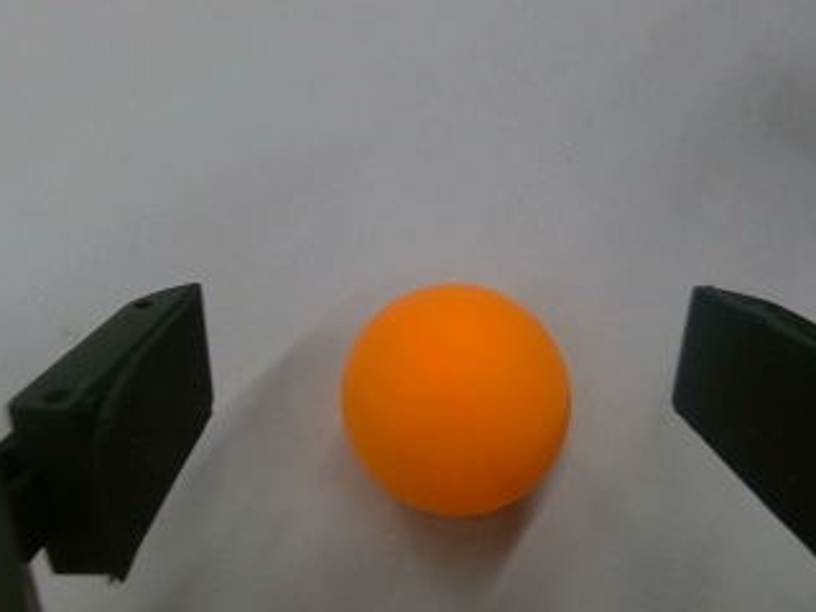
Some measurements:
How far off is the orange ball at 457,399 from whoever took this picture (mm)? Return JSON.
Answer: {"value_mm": 83}
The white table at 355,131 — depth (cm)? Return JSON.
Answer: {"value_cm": 16.2}
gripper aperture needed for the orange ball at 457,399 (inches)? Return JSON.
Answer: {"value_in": 1.5}
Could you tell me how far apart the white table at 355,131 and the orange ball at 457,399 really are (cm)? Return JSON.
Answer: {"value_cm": 10.4}
